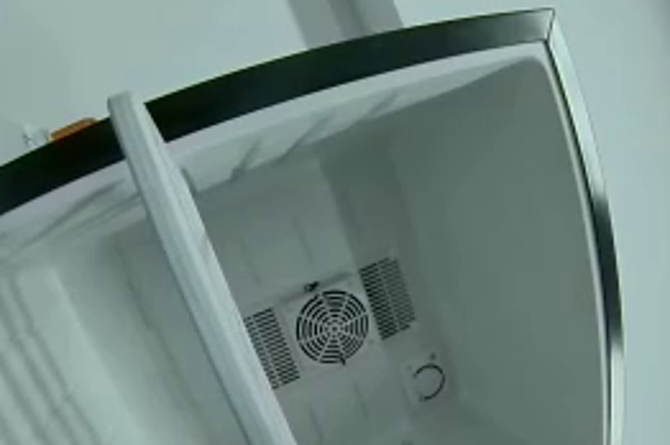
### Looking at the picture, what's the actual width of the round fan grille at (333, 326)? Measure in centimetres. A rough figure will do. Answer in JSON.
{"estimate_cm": 8}

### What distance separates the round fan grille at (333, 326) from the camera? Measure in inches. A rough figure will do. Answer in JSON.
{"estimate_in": 17}

